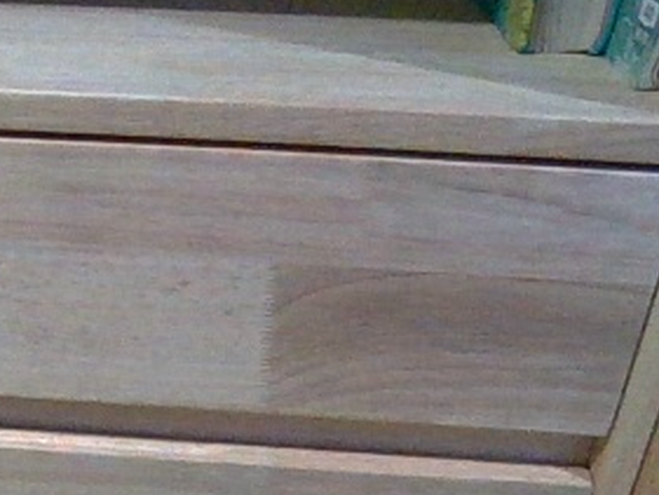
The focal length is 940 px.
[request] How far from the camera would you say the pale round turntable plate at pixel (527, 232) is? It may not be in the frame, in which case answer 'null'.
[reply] null
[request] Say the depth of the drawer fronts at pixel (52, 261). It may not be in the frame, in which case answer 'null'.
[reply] 41.1 cm.
